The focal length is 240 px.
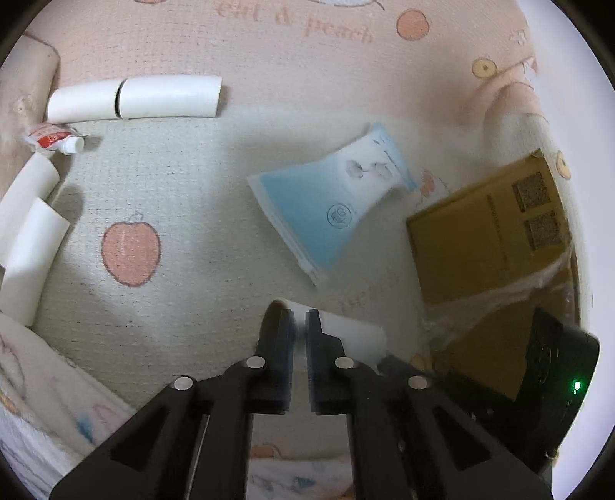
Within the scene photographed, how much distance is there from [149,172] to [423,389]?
9.87 inches

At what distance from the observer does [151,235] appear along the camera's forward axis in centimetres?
17.1

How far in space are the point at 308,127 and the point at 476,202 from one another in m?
0.204

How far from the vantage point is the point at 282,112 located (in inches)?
9.65

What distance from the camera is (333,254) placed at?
22.3cm

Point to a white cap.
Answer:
(75, 145)

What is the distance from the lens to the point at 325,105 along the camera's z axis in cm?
27.2

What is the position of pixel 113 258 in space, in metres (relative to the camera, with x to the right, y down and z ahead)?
(-0.165, 0.003, 0.154)

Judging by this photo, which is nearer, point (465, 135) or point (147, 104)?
point (147, 104)

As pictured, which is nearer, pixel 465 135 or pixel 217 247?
pixel 217 247

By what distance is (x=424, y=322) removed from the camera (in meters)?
0.266

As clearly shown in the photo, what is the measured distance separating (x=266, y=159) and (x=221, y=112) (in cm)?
8.2

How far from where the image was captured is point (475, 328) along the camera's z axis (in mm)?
200

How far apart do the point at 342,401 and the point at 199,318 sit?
14.7cm

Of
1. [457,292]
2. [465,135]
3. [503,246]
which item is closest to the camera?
[503,246]

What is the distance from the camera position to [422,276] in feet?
0.882

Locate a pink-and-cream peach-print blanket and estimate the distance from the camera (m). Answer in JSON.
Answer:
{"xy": [185, 200], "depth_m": 0.188}

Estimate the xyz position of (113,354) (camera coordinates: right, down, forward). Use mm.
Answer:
(-164, 85, 138)

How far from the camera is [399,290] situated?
0.857ft
